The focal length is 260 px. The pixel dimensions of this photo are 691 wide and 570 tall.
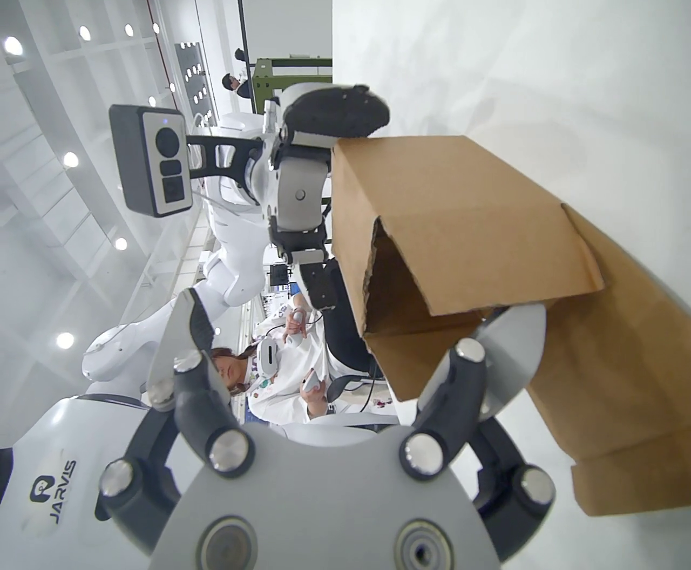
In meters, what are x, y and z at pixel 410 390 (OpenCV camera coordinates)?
(0.037, 0.062, 0.131)

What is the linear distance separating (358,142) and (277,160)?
0.06 meters

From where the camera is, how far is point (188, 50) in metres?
5.12

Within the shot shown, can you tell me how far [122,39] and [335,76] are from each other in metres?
7.07

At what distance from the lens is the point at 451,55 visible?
0.15m

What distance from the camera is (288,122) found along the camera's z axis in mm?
132

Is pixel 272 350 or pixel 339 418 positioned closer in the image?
pixel 339 418

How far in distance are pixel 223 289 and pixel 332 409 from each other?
0.62 m

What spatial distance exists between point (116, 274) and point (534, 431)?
5.75 meters

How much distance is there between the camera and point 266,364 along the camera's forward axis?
38.87 inches

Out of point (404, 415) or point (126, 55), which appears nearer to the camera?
point (404, 415)

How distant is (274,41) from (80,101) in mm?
4852

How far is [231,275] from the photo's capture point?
483 millimetres

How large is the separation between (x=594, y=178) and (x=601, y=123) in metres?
0.02

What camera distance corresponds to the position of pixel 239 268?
1.514 ft

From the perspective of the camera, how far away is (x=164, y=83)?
5428 mm

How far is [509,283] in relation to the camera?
3.18 inches

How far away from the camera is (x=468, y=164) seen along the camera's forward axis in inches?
4.82

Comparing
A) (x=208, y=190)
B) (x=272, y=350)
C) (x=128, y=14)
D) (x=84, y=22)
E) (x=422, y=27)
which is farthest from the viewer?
(x=128, y=14)

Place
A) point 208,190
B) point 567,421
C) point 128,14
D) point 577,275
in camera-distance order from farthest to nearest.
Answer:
point 128,14
point 208,190
point 567,421
point 577,275

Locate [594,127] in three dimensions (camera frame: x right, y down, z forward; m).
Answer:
(0.091, -0.051, 0.083)

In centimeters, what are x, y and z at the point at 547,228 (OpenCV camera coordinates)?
(7.9, -1.6, 9.3)

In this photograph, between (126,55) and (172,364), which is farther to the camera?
(126,55)
